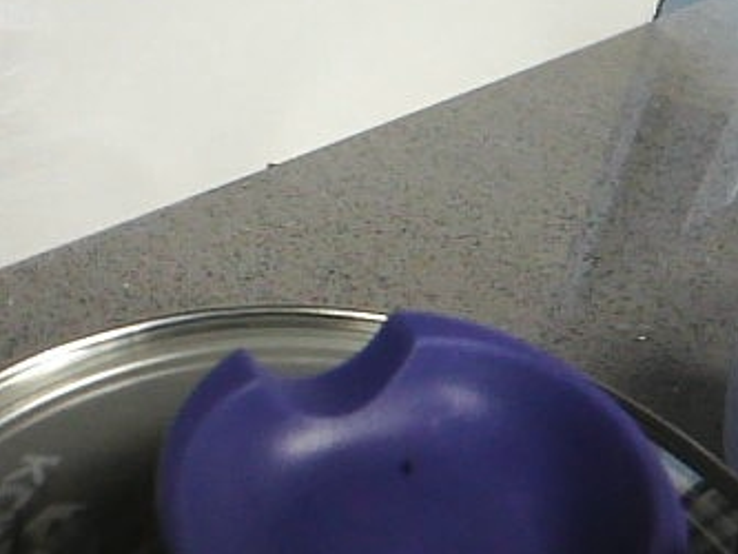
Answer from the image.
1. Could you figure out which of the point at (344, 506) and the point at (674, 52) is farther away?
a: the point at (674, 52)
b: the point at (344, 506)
a
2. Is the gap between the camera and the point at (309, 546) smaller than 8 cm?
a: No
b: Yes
a
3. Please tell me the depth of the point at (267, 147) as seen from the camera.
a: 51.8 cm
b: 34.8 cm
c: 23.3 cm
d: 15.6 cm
a
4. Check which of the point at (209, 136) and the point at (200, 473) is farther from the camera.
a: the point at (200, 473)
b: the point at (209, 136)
b
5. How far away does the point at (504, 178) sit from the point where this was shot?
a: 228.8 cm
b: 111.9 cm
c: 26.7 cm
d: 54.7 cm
d
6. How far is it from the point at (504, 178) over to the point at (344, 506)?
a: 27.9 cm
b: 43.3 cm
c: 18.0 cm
b
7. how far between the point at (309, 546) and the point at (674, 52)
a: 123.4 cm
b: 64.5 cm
b
